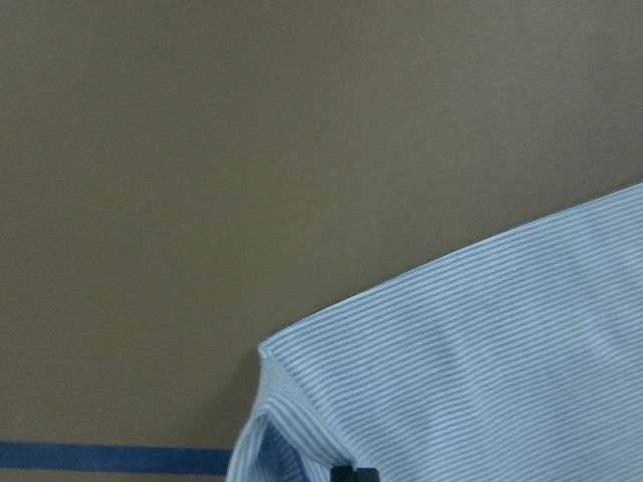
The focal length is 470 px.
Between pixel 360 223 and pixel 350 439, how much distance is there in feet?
0.301

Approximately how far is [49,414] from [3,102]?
127 millimetres

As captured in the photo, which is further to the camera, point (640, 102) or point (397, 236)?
point (640, 102)

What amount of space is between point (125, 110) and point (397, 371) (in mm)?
160

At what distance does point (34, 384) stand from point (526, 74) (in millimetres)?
256

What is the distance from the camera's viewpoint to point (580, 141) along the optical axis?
22.7 centimetres

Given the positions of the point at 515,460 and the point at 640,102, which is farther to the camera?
the point at 640,102

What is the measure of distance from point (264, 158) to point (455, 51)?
0.104 metres

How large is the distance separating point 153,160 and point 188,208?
0.025 m

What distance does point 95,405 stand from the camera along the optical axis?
187 millimetres

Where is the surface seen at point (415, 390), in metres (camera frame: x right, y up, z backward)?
(0.040, -0.064, -0.203)

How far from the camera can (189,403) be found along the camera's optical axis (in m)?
0.192

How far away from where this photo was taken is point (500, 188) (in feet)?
0.719

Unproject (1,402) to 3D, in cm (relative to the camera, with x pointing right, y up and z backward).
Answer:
(-12.5, -6.2, -18.2)

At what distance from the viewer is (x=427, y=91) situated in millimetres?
216

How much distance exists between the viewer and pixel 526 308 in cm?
21.4

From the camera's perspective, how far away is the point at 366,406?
19.8cm

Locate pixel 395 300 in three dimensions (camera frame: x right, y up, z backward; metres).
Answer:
(0.032, -0.025, -0.206)

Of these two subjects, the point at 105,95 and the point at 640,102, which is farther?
the point at 640,102

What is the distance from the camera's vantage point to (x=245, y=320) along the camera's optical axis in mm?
198

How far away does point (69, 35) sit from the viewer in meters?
0.194
